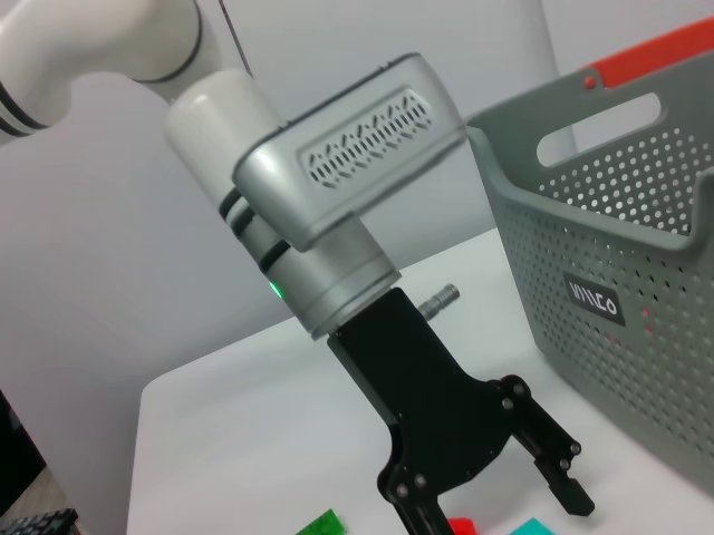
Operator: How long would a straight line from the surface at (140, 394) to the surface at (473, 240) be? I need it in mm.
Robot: 456 millimeters
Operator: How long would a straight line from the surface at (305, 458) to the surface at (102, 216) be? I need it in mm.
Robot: 405 millimeters
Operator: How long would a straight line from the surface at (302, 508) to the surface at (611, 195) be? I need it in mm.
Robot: 351 millimeters
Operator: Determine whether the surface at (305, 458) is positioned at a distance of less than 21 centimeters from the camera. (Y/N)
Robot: N
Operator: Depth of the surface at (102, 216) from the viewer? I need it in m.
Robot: 0.771 meters
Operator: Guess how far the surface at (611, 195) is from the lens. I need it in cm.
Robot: 56.7 centimeters
